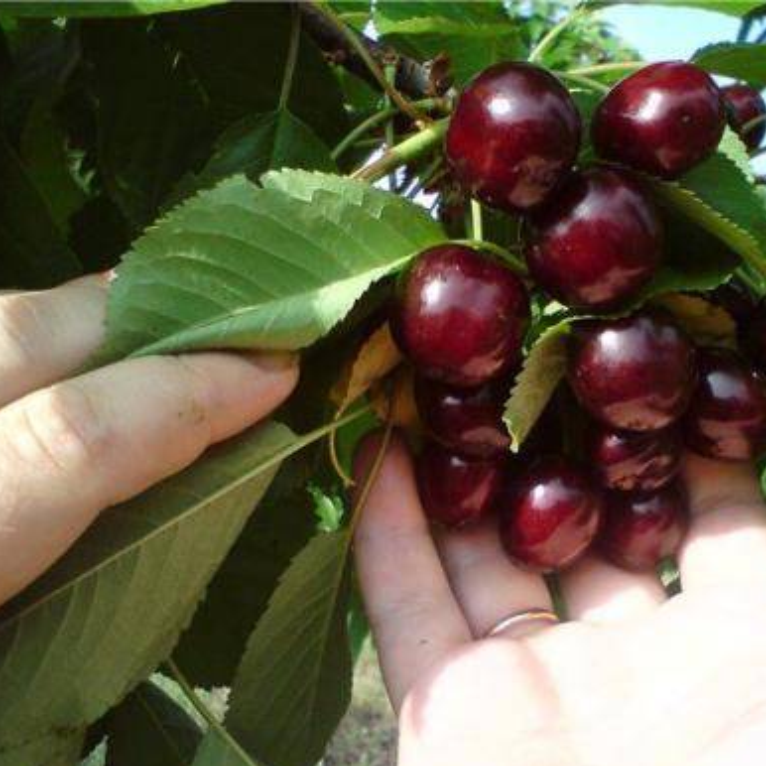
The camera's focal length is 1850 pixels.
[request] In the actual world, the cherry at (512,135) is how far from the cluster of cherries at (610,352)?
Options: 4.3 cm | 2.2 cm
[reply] 4.3 cm
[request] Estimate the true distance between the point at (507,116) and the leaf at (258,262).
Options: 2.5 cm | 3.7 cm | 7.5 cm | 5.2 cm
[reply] 5.2 cm
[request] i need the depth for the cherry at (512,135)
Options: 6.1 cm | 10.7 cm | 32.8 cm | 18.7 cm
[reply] 32.8 cm
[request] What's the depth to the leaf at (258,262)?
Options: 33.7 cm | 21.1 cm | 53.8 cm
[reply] 33.7 cm
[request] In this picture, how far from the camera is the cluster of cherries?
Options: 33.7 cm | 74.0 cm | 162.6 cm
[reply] 33.7 cm
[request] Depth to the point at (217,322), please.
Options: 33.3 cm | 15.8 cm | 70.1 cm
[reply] 33.3 cm
